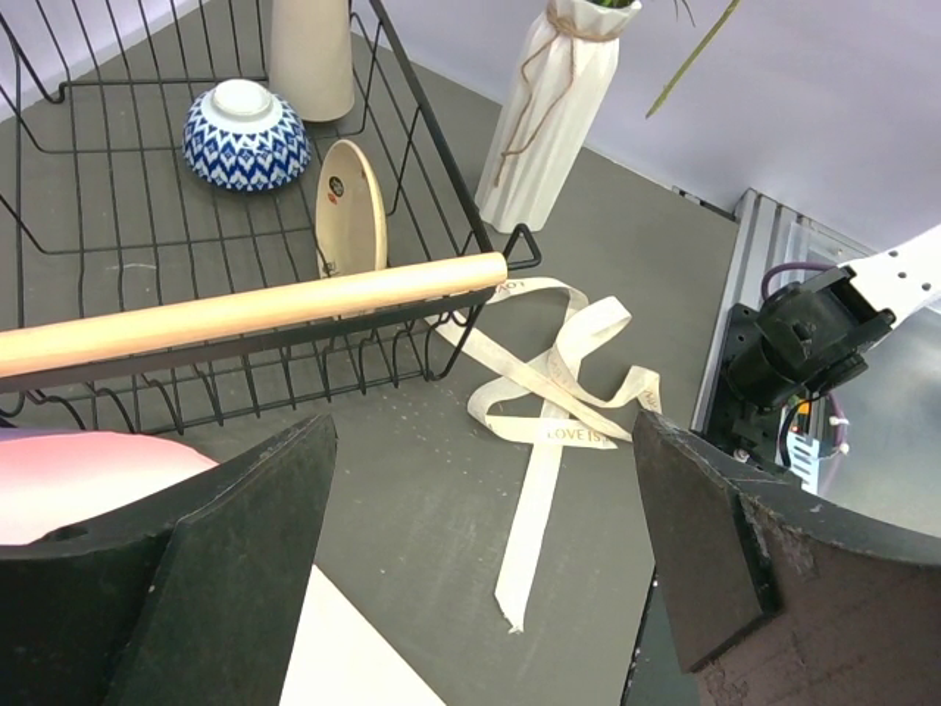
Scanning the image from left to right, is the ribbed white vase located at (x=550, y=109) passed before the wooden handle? no
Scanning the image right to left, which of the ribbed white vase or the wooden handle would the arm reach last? the wooden handle
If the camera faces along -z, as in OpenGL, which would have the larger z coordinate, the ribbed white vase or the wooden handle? the wooden handle
